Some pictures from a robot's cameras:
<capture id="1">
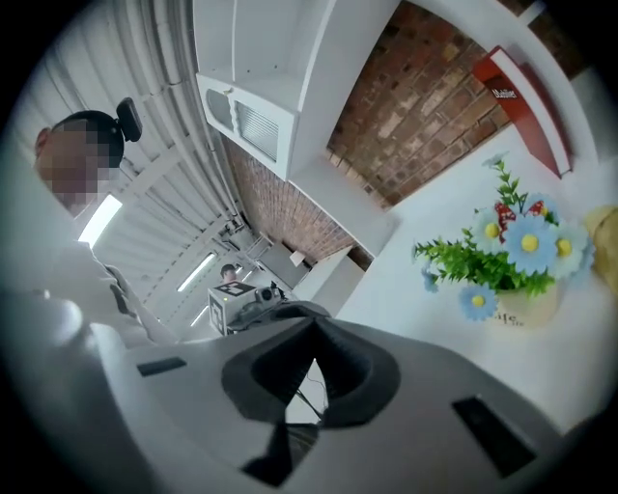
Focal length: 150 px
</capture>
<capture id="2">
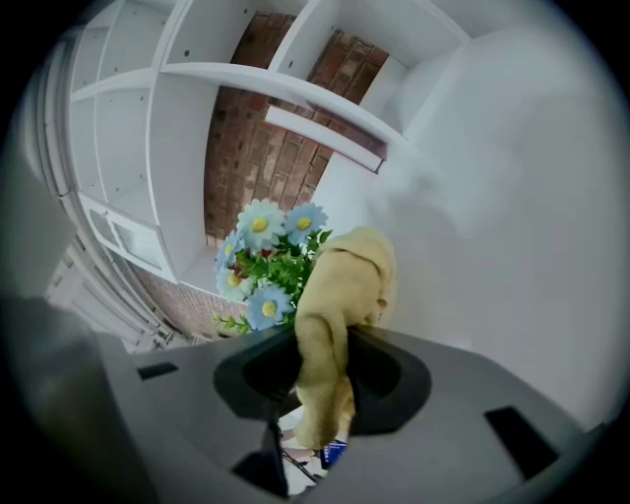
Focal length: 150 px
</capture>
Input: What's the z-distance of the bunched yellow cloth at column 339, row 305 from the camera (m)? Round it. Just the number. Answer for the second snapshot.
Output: 0.1
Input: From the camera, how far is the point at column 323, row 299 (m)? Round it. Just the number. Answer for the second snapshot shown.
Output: 0.1
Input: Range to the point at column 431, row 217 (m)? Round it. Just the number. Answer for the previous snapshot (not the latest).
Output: 0.4
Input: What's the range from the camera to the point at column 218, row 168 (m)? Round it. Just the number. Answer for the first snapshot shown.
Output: 1.5
